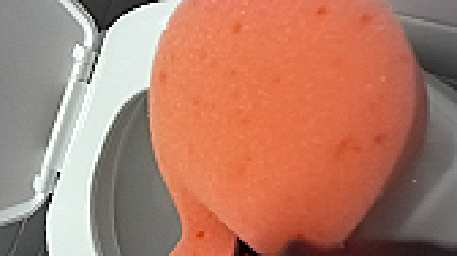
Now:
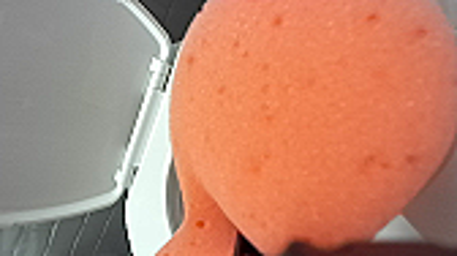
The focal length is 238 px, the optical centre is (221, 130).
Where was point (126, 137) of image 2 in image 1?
[45, 139]
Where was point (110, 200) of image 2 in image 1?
[28, 210]
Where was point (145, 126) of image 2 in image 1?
[67, 122]
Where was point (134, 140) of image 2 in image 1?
[54, 139]
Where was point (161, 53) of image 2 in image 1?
[86, 39]
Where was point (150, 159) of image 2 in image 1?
[75, 162]
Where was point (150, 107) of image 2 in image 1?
[73, 101]
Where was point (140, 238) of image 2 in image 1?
[60, 254]
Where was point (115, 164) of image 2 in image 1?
[33, 170]
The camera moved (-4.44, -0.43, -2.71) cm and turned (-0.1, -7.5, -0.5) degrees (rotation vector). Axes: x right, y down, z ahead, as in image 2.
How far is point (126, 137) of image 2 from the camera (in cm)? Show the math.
Match in image 1: (45, 139)
Lens distortion: small
With the camera's turn undone = (45, 139) rotated by (0.1, 7.5, 0.5) degrees = (89, 137)
Shift in x = 89 − 126 = -37 px
Pixels from centre = 89 − 221 = -132 px
Depth = (focal length × move right − pixels from centre × move ahead) / shift = (238 × (-4.44) − (-132) × (-2.71)) / (-37) = (-1056.72 − 357.72) / (-37) = -1414.44 / (-37) = 38.2 cm
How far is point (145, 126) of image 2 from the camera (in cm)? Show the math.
Match in image 1: (67, 122)
Lens distortion: small
With the camera's turn undone = (67, 122) rotated by (0.1, 7.5, 0.5) degrees = (108, 121)
Shift in x = 108 − 145 = -37 px
Pixels from centre = 108 − 221 = -113 px
Depth = (focal length × move right − pixels from centre × move ahead) / shift = (238 × (-4.44) − (-113) × (-2.71)) / (-37) = (-1056.72 − 306.23) / (-37) = -1362.95 / (-37) = 36.8 cm
